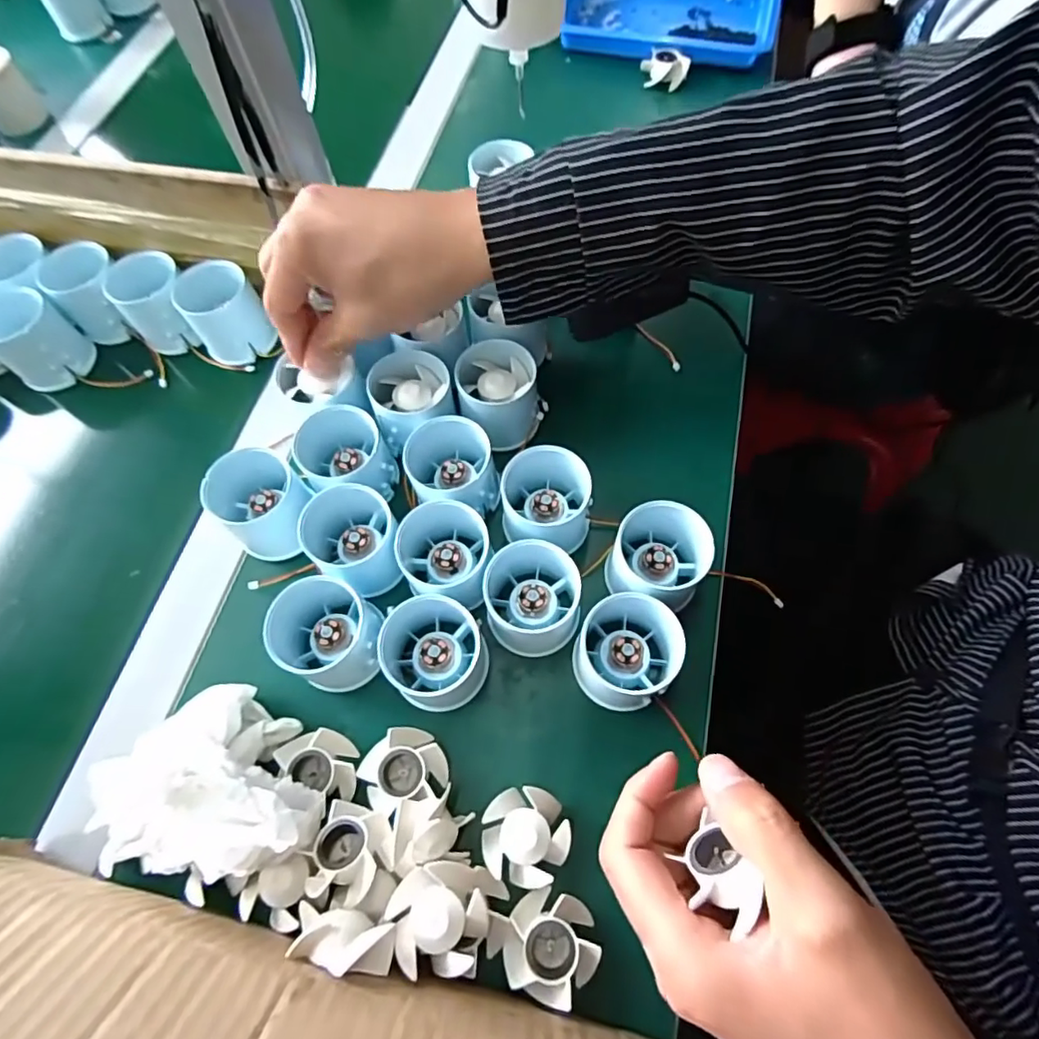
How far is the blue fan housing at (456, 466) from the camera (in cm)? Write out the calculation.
Edge pixels: (411, 433), (495, 509)
True size ≈ 7.0 cm
Apparent size = √((495 − 411)² + (509 − 433)²) = 113 px
Focal length ≈ 580 px
Depth = focal length × true size ÷ apparent size = 580 × 7.0 ÷ 113 = 35.9 cm
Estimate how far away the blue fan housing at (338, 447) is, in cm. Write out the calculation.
Edge pixels: (290, 460), (395, 461)
True size ≈ 6.6 cm
Apparent size = √((395 − 290)² + (461 − 460)²) = 105 px
Depth = focal length × true size ÷ apparent size = 580 × 6.6 ÷ 105 = 36.5 cm
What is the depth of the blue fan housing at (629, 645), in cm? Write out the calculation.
Edge pixels: (629, 592), (629, 712)
True size ≈ 6.6 cm
Apparent size = 712 − 592 = 120 px
Depth = focal length × true size ÷ apparent size = 580 × 6.6 ÷ 120 = 31.9 cm
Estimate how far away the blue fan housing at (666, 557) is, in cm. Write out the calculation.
Edge pixels: (677, 502), (649, 596)
True size ≈ 5.6 cm
Apparent size = √((677 − 649)² + (596 − 502)²) = 98 px
Depth = focal length × true size ÷ apparent size = 580 × 5.6 ÷ 98 = 33.1 cm
